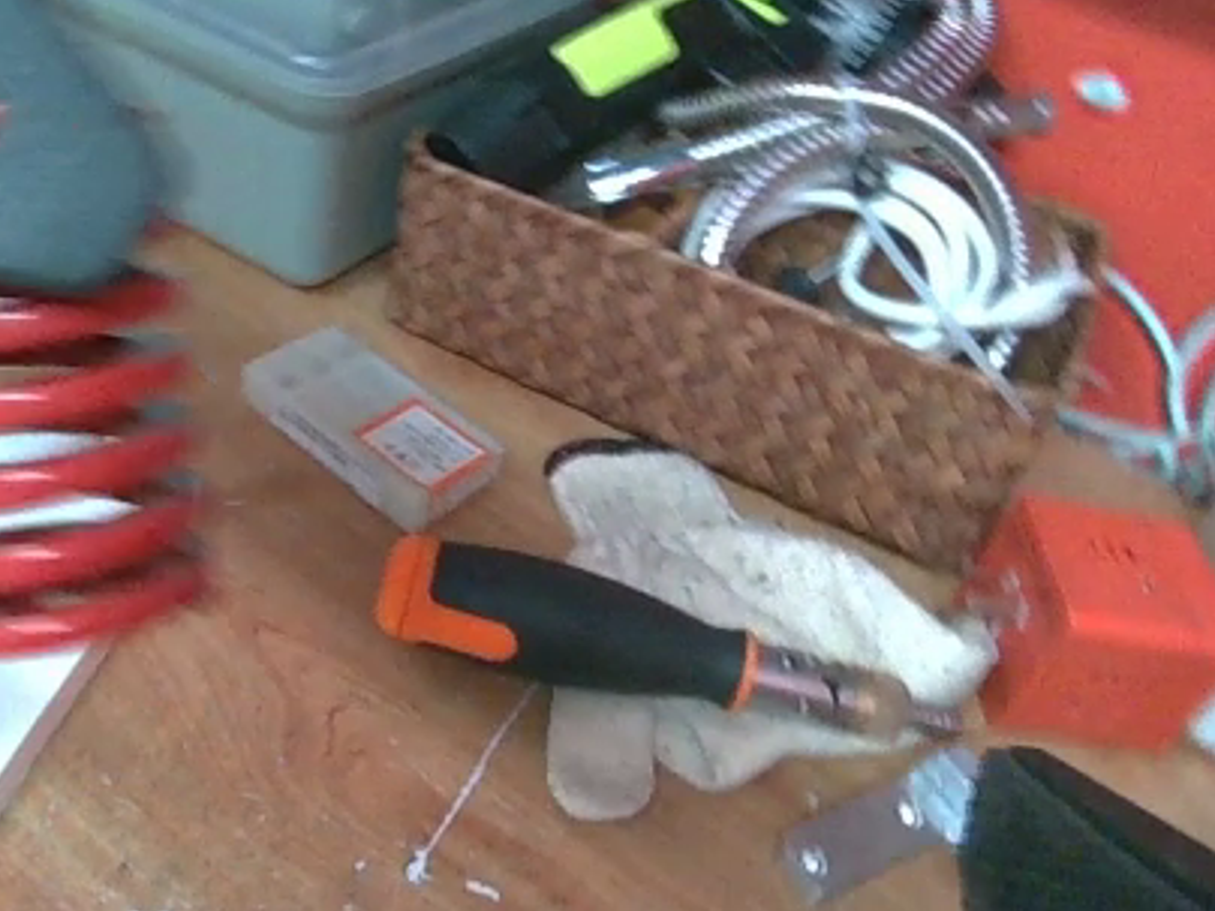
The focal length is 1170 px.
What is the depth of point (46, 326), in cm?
10.0
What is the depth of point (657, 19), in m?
0.478
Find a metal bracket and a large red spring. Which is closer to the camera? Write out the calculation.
Metal bracket: at (867, 834), depth: about 34.6 cm
Large red spring: at (40, 410), depth: about 10.2 cm
Depths: 10.2 < 34.6
Answer: large red spring
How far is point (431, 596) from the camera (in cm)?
35.2
